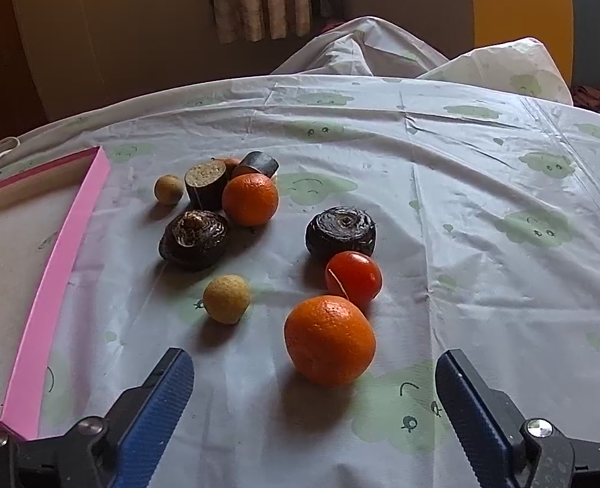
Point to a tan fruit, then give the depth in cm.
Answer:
(227, 298), 18.4 cm

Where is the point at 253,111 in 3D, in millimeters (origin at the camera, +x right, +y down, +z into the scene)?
(-55, -154, 398)

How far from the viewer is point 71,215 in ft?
0.804

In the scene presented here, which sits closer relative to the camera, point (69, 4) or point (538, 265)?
point (538, 265)

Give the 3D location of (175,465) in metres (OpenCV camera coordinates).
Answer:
(-0.056, 0.098, 0.132)

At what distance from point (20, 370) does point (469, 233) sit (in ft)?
0.953

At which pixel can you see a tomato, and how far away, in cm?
(353, 276), 18.5 cm

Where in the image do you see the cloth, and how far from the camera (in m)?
[521, 254], 0.210 m

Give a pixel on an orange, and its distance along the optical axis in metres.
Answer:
(329, 340), 0.140 metres

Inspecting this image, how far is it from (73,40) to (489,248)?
1746 millimetres

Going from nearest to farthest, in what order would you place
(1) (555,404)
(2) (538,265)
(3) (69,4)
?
(1) (555,404)
(2) (538,265)
(3) (69,4)

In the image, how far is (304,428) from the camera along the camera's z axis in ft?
0.469

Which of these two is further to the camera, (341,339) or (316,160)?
(316,160)

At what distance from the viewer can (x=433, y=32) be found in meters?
0.877

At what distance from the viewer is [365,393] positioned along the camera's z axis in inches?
6.06

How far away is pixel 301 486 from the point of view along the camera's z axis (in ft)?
0.403

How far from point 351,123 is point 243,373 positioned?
283 millimetres

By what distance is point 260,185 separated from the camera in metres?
0.241

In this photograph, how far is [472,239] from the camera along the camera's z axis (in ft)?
0.736

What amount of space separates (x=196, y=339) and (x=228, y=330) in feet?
0.060

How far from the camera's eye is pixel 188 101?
1.506ft

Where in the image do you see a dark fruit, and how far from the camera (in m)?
(341, 230), 0.210 m
